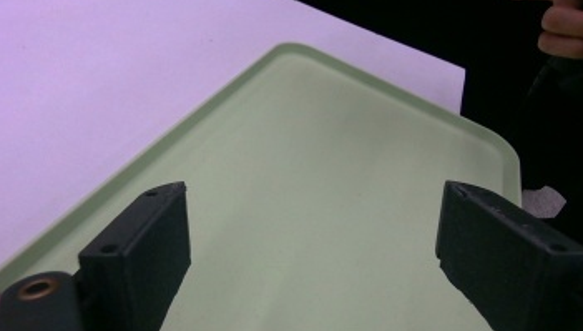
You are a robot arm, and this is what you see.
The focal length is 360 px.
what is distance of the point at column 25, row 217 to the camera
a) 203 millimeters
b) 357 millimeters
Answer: a
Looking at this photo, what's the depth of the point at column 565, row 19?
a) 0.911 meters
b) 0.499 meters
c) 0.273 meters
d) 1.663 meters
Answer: c
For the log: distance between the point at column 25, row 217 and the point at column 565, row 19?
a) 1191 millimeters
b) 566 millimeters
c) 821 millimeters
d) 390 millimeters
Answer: d
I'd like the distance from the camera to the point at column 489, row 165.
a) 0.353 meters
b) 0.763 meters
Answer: a
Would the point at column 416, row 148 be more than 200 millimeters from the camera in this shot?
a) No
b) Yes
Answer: b
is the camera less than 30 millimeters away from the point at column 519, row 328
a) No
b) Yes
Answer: a
